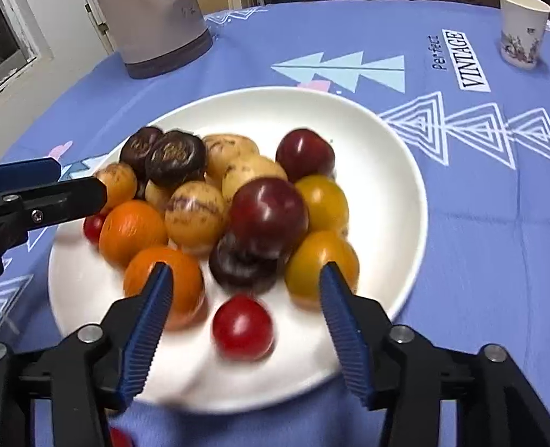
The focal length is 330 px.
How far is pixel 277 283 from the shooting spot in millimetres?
194

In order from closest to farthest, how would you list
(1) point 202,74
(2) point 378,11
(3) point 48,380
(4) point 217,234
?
(3) point 48,380 < (4) point 217,234 < (1) point 202,74 < (2) point 378,11

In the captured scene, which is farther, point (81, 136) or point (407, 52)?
point (81, 136)

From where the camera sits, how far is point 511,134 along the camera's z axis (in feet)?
0.772

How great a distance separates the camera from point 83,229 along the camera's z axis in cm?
22.1

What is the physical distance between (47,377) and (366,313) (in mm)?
90

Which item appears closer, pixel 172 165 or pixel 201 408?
pixel 201 408

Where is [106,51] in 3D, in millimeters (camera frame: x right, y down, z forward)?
(-817, -831, 1318)

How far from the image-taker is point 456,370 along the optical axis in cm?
7.4

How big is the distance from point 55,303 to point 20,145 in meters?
0.394

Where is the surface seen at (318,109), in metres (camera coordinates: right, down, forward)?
(0.037, -0.092, 0.260)

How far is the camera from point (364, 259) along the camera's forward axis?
190 millimetres

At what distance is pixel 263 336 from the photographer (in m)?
0.153

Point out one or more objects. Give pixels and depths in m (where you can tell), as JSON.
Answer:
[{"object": "white plate", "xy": [380, 167], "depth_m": 0.216}, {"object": "small red fruit", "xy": [242, 327], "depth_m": 0.153}, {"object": "paper cup", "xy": [521, 27]}, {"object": "dark purple fruit", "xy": [174, 158], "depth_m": 0.199}, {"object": "red plum", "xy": [269, 217], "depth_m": 0.154}]

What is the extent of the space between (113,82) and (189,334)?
0.489m

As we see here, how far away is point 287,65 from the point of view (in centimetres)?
37.9

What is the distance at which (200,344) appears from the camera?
0.179 metres

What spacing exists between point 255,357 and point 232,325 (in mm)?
22
